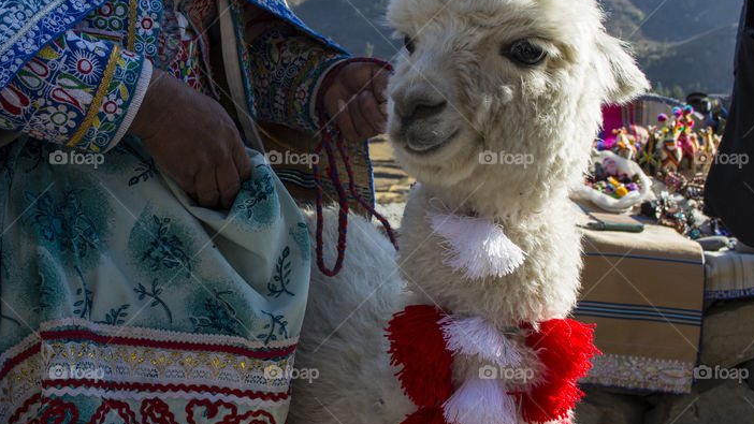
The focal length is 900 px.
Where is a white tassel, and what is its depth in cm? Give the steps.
Position in the image: (476, 246)
Edges: (429, 218), (518, 266)
Span in pixels = sqrt((518 - 429)^2 + (266 - 218)^2) = 101 px
True span ≈ 8.5 cm
Distance from the camera = focal length * true span / span in pixels = 900 * 8.5 / 101 = 75.7 cm
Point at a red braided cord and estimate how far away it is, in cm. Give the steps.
Position in the image: (337, 185)
Edges: (331, 71), (342, 268)
Span in pixels = sqrt((342 - 331)^2 + (268 - 71)^2) = 197 px
True span ≈ 20.8 cm
Distance from the camera = focal length * true span / span in pixels = 900 * 20.8 / 197 = 95.0 cm
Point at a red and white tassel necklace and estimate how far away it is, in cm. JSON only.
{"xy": [495, 369], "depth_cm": 76.5}
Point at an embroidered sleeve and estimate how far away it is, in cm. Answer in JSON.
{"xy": [73, 93], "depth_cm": 71.8}
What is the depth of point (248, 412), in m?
0.80
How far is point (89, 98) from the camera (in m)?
0.72
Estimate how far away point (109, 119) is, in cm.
72.9
